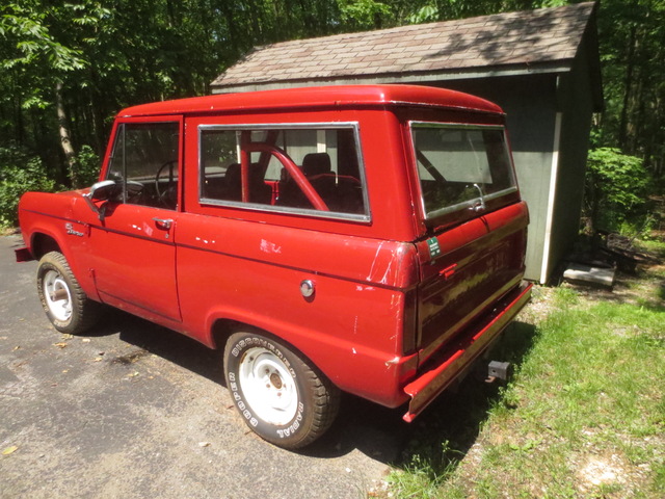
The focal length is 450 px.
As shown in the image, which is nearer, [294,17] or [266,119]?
[266,119]

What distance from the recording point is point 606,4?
34.6 feet

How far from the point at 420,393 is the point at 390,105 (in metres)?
1.39

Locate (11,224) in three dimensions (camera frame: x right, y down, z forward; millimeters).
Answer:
(-7175, -570, 10109)

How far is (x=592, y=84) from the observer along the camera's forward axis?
8.11 meters

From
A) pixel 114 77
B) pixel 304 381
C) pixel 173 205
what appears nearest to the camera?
pixel 304 381

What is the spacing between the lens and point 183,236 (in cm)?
288

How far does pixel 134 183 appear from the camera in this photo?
3.42 metres

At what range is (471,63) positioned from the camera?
568cm

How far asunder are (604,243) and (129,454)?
768 cm

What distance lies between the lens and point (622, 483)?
247cm

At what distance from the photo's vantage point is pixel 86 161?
1119 centimetres

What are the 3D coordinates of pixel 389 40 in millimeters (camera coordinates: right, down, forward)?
(939, -3471, 7488)

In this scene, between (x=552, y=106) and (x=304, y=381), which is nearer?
(x=304, y=381)

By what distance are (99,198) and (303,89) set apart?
1915 mm

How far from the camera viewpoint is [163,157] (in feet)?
11.0

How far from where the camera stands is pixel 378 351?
7.04 ft

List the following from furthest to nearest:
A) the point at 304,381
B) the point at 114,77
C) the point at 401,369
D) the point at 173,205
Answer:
the point at 114,77 > the point at 173,205 > the point at 304,381 > the point at 401,369

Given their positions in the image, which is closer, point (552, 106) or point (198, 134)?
point (198, 134)

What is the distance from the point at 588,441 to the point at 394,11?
22328 mm

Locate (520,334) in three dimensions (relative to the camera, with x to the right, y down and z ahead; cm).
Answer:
(176, 79, 423)

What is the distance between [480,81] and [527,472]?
5188 mm

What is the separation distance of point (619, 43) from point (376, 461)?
1537 cm
